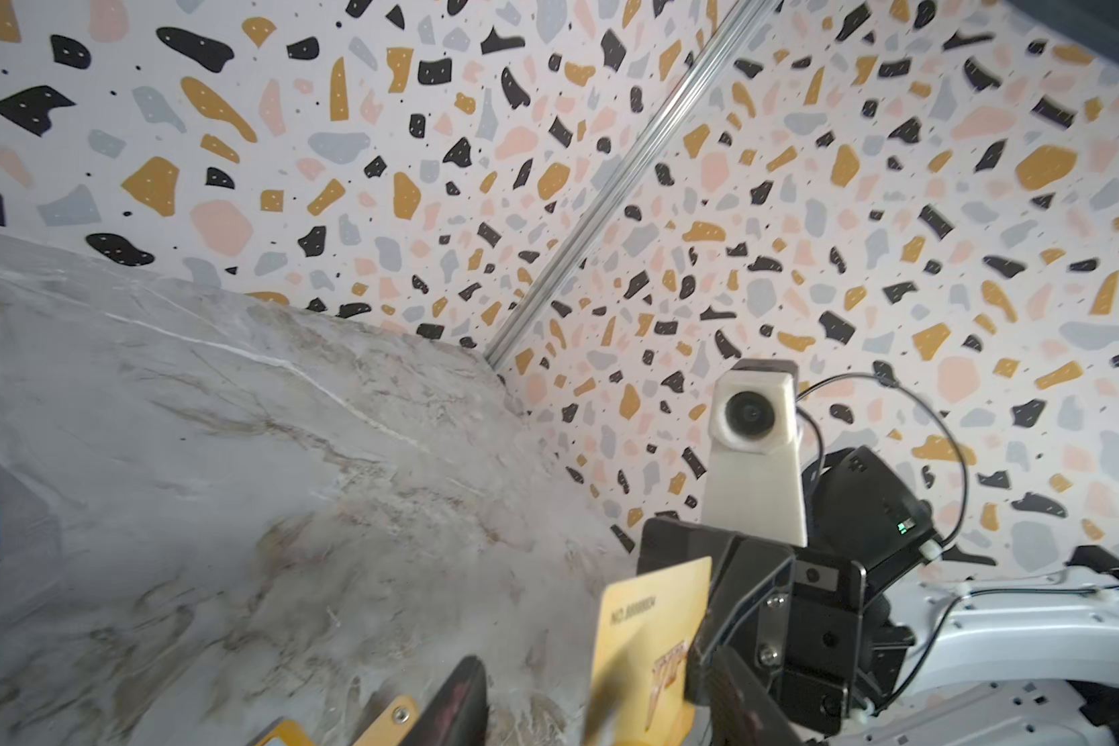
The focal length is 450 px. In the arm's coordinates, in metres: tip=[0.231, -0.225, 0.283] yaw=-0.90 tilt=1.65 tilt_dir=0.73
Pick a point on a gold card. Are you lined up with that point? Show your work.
Gold card: at (652, 608)
Going straight down, the gripper lands at: (592, 687)
Gap right in the image ≈ 0.012 m
Gap up in the image ≈ 0.021 m
Image right, in the arm's axes = (cos(yaw), sin(yaw)) = (cos(-0.90), sin(-0.90)) = (0.622, -0.783)
Image up, in the arm's axes = (-sin(yaw), cos(yaw)) = (0.783, 0.622)
Move = gap right × image right + gap up × image up = 0.012 × (0.622, -0.783) + 0.021 × (0.783, 0.622) = (0.024, 0.004) m
Target = tip + move = (0.231, -0.225) + (0.024, 0.004) = (0.255, -0.221) m
Distance to move = √(0.024² + 0.004²) = 0.024 m
Lined up (within 0.02 m)? 0.024 ≥ 0.02, so no
